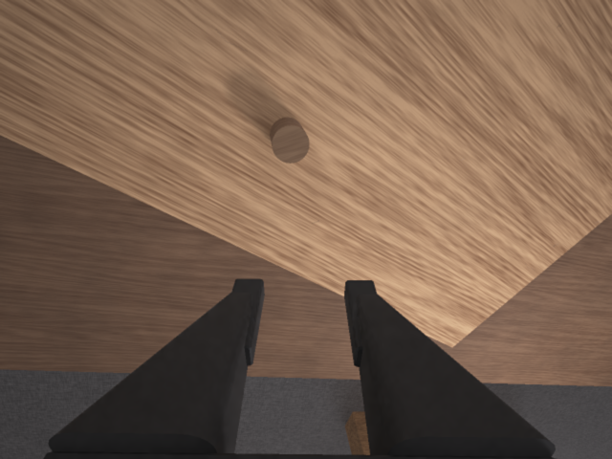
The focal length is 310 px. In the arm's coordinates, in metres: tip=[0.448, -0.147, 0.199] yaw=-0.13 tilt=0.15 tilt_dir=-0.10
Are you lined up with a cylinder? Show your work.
Cylinder: pixel (289, 141)
Spot straight below the gripper: (276, 160)
Gap right in the picture ≈ 0.006 m
Gap up in the picture ≈ 0.021 m
Picture right, in the arm's axes = (cos(yaw), sin(yaw)) = (cos(-0.13), sin(-0.13)) = (0.992, -0.130)
Picture up, in the arm's axes = (-sin(yaw), cos(yaw)) = (0.130, 0.992)
Move = gap right * picture right + gap up * picture up = 0.006 * (0.992, -0.130) + 0.021 * (0.130, 0.992) = (0.009, 0.020) m
Goal = tip + move = (0.448, -0.147) + (0.009, 0.020) = (0.457, -0.127) m
Length of the move = sqrt(0.009^2 + 0.020^2) = 0.022 m
Lined up (within 0.02 m)? 0.022 >= 0.02, so no
